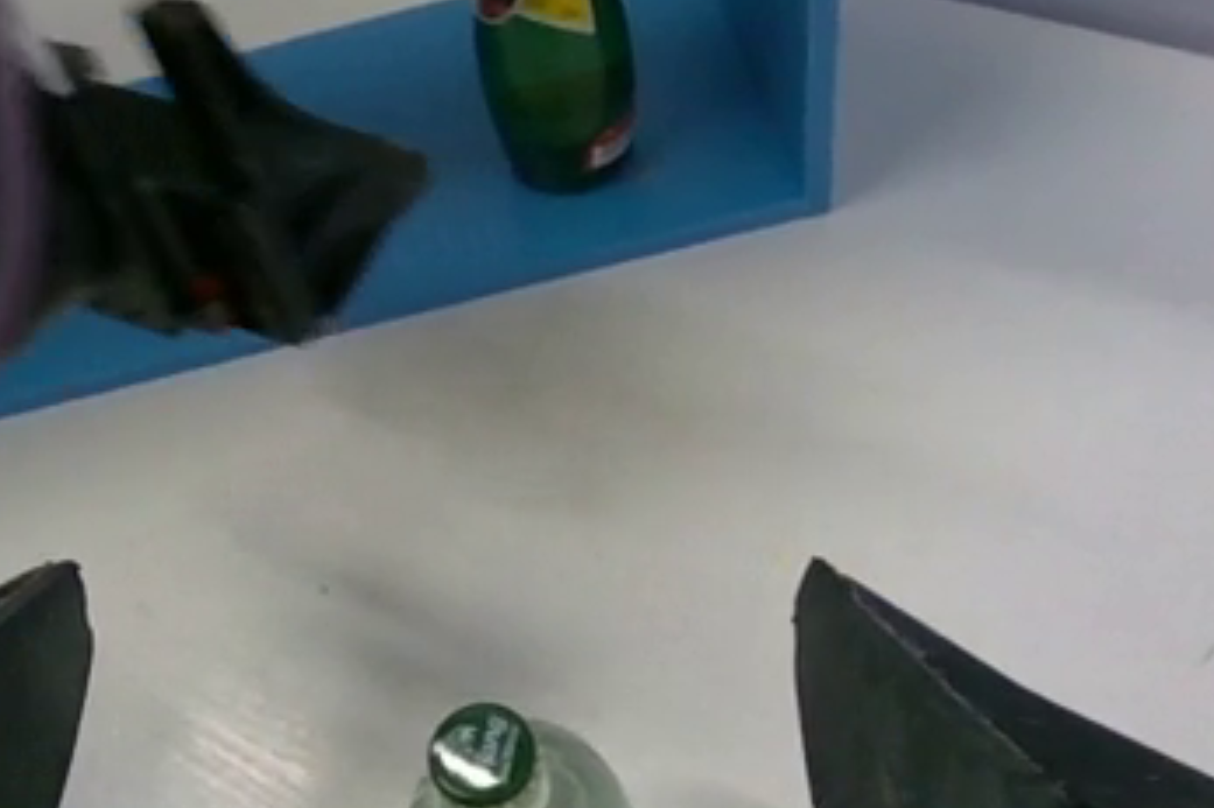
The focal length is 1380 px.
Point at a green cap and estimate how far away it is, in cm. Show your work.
Position in the image: (481, 757)
Endpoints: (428, 755), (537, 755)
Span in the image = 537 - 428 = 109 px
Actual span ~ 2.7 cm
Depth = focal length * actual span / span in the image = 1380 * 2.7 / 109 = 34.2 cm
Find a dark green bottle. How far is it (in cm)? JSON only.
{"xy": [551, 36], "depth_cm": 56.9}
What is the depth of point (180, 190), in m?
0.38
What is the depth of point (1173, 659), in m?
0.49
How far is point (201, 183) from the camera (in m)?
0.38
